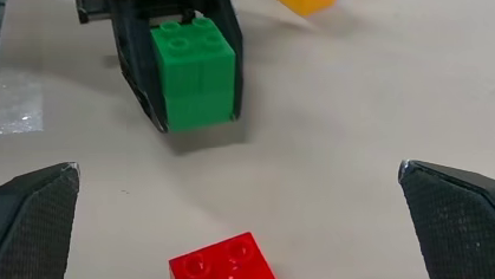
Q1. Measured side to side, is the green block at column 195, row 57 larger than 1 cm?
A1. yes

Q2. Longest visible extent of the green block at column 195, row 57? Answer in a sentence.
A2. Along its longest axis, the green block at column 195, row 57 measures 4.5 cm.

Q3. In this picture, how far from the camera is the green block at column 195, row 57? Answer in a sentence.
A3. From the viewpoint of this photo, the green block at column 195, row 57 is 19.6 cm away.

